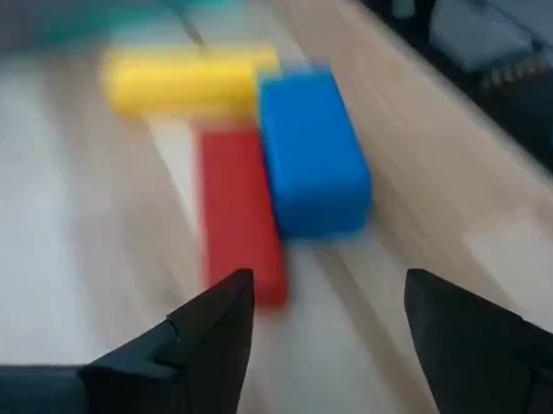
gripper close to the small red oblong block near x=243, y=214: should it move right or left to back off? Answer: right
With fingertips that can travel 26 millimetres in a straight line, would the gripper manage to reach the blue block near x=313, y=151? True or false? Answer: false
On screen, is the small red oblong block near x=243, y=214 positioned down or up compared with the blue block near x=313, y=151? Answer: down
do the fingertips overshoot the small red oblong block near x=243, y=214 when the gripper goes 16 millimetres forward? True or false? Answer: false
